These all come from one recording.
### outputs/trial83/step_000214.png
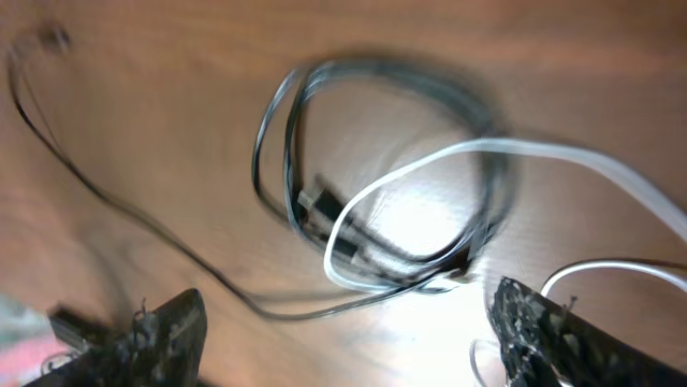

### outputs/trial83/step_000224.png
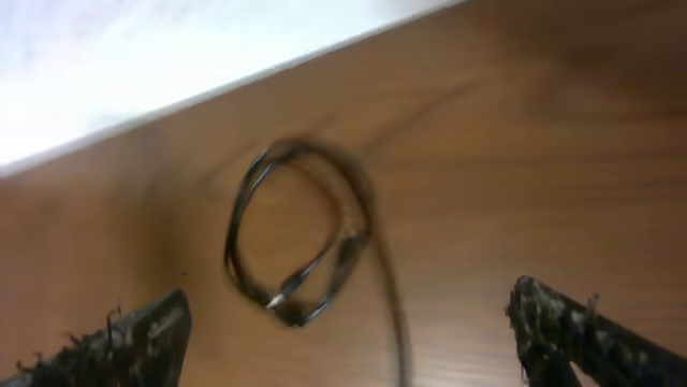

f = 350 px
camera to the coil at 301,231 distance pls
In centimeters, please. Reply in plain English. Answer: The coil at 301,231 appears at a camera distance of 31.2 cm.
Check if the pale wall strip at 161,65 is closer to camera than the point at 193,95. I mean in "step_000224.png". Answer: Yes
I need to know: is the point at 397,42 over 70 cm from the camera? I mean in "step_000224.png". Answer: No
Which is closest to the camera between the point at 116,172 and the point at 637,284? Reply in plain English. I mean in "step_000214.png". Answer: Between the point at 116,172 and the point at 637,284, the one closer to the camera is the point at 637,284.
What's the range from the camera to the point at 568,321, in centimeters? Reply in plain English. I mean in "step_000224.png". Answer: The camera is separated from the point at 568,321 by 7.6 cm.
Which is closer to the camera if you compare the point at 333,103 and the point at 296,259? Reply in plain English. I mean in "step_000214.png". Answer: Between the point at 333,103 and the point at 296,259, the lens is nearest to the point at 333,103.
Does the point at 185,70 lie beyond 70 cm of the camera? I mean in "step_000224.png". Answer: No
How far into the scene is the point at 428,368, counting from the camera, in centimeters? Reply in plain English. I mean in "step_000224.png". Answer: The photo places the point at 428,368 at a depth of 24.9 cm.
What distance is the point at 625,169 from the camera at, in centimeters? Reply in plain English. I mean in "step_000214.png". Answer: In camera coordinates, the point at 625,169 has a depth of 17.3 cm.
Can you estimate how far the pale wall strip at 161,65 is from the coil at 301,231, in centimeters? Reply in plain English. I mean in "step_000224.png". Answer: The 3D distance between the coil at 301,231 and the pale wall strip at 161,65 comes to 21.1 cm.
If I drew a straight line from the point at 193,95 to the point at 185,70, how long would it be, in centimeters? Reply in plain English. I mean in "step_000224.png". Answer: The distance of the point at 193,95 from the point at 185,70 is about 5.5 cm.
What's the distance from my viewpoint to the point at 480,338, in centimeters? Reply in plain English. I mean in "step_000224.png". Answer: The camera is separated from the point at 480,338 by 23.4 cm.
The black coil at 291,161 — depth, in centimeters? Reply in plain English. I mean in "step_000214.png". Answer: The black coil at 291,161 is at a depth of 26.5 cm.
